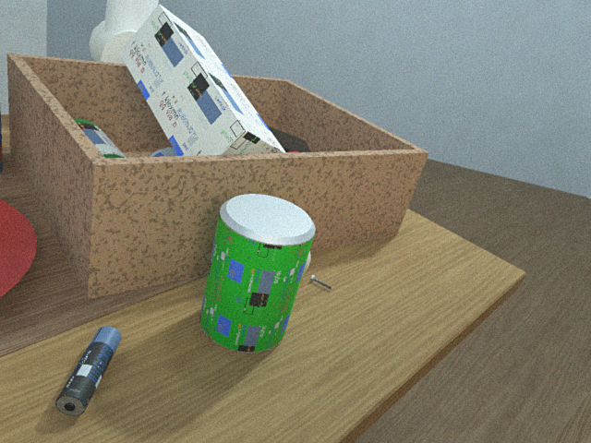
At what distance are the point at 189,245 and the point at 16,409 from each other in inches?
7.14

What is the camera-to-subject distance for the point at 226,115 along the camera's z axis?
16.70 inches

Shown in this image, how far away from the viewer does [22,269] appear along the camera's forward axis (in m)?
0.366

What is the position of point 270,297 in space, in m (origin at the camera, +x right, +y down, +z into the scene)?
(-0.019, 0.057, 0.353)

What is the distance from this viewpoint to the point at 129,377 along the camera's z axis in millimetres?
332

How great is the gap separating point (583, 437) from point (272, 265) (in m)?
0.353

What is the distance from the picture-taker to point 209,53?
1.694 ft

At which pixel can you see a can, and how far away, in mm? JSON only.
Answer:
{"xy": [255, 271], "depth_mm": 339}

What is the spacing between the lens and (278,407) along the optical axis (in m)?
0.341

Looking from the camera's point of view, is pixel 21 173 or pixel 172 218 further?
pixel 21 173

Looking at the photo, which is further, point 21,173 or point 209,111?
point 21,173

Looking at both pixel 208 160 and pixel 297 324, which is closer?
pixel 208 160

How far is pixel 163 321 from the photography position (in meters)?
0.389

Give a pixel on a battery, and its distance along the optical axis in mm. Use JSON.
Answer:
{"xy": [89, 372], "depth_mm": 306}

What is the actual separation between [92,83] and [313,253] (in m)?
0.344

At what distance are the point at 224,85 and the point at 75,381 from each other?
0.982 ft

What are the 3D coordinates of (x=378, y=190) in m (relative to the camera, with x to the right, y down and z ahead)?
(0.098, -0.037, 0.562)

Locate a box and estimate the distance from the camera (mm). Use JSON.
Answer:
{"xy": [193, 91], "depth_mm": 450}

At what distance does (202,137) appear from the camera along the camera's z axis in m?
0.434

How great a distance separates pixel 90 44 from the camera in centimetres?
71.0
